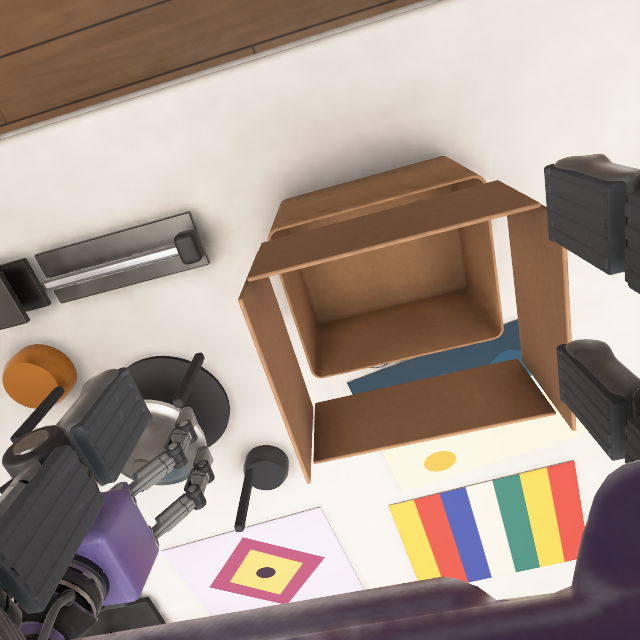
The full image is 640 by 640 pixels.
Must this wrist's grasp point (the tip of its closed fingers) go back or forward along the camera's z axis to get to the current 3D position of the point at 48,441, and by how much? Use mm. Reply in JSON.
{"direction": "back", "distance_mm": 28}

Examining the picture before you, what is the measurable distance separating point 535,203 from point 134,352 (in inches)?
18.82

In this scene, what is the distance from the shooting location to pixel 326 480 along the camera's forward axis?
67.2 centimetres

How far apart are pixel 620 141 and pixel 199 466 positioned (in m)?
0.540

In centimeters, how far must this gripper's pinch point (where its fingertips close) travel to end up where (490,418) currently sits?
24.0

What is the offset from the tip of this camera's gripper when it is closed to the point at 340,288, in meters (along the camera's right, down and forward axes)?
(0.018, -0.043, 0.396)

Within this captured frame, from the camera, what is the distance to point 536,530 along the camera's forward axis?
707 millimetres

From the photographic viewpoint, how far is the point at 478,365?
0.585 metres

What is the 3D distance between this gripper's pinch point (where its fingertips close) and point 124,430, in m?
0.067

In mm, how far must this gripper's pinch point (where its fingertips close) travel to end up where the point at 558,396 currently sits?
240

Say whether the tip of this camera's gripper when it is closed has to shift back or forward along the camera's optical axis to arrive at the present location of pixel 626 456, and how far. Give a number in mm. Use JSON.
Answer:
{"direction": "back", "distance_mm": 30}

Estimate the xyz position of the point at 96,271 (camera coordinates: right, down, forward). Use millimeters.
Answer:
(-231, -50, 498)

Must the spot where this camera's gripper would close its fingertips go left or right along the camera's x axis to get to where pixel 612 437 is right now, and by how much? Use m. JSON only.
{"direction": "right", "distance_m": 0.070}

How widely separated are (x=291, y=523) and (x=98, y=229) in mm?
479

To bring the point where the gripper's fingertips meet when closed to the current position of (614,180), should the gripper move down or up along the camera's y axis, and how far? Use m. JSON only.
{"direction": "up", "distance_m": 0.036}

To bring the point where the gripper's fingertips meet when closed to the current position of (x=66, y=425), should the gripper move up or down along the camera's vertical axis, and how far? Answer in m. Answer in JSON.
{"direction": "down", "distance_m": 0.020}

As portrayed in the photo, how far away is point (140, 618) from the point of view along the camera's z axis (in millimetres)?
786

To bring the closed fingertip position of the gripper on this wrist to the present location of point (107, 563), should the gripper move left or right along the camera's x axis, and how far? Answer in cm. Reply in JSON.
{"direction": "left", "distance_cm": 17.3}

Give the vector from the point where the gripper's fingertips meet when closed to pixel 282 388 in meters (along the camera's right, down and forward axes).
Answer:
(-0.030, 0.038, 0.173)

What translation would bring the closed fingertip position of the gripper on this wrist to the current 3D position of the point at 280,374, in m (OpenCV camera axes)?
(-0.031, 0.029, 0.177)
